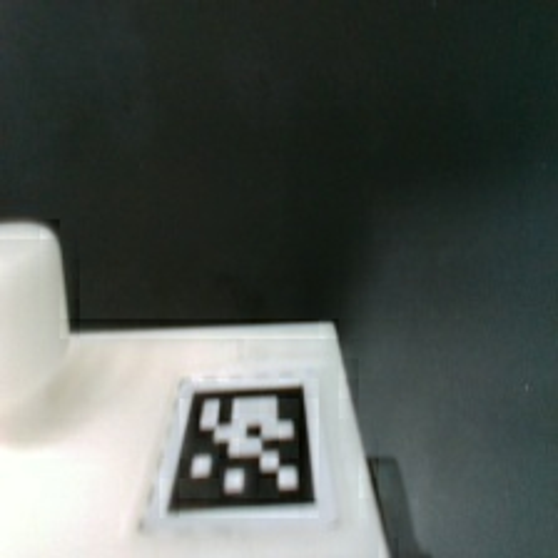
point 417,51 observed depth (millimetres) ... 96
point 464,491 observed depth (millimetres) ... 114
point 457,168 observed depth (millimetres) ... 100
point 394,342 observed depth (millimetres) ... 106
point 399,427 observed depth (millimetres) ... 109
point 511,220 observed depth (millimetres) ... 103
